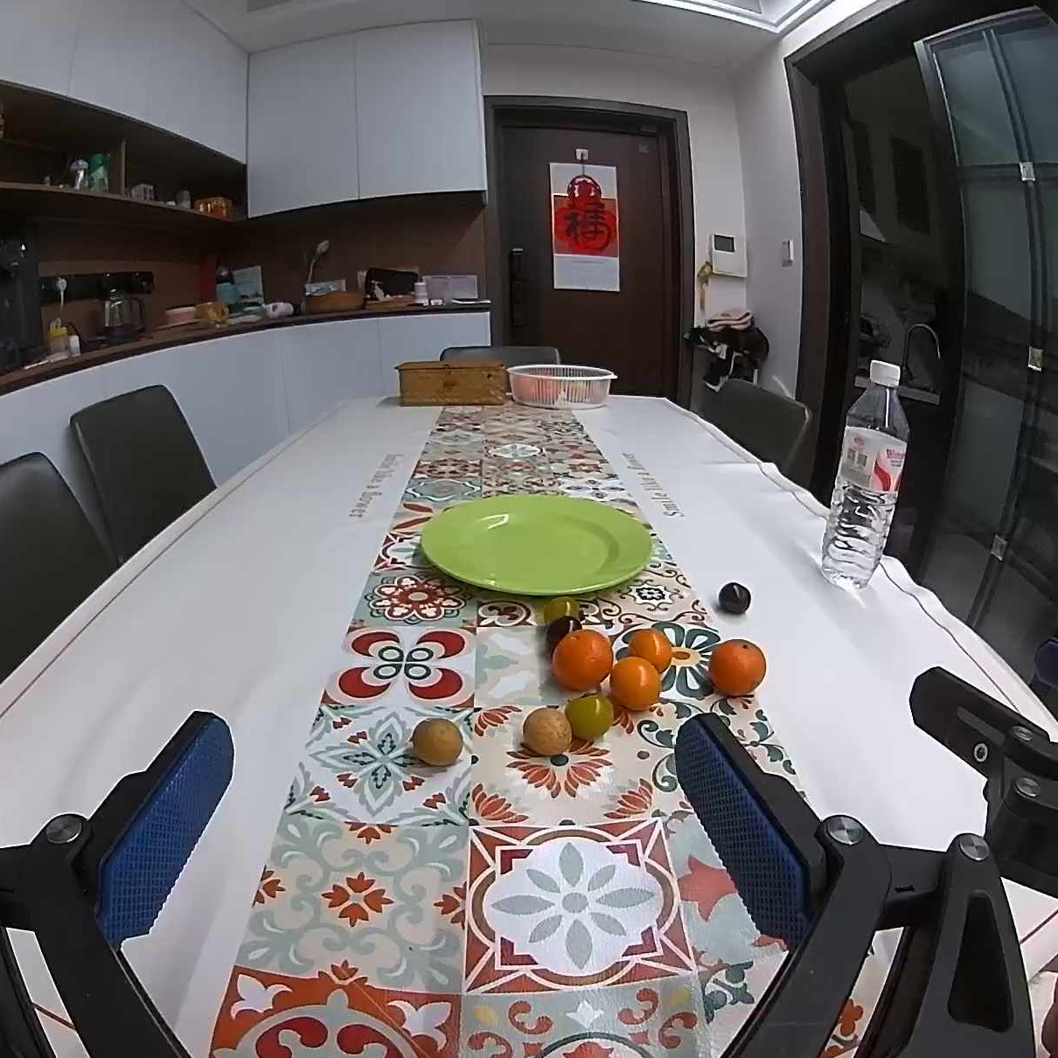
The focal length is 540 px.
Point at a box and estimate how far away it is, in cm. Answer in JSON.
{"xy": [428, 381], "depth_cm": 122.2}
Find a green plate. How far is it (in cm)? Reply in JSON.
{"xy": [511, 543], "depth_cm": 52.4}
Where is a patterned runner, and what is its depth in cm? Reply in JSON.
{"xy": [384, 981], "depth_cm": 17.1}
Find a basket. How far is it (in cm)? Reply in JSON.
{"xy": [539, 386], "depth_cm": 118.5}
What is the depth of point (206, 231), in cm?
185.9
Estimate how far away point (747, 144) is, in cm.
166.9
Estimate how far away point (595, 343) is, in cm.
244.5
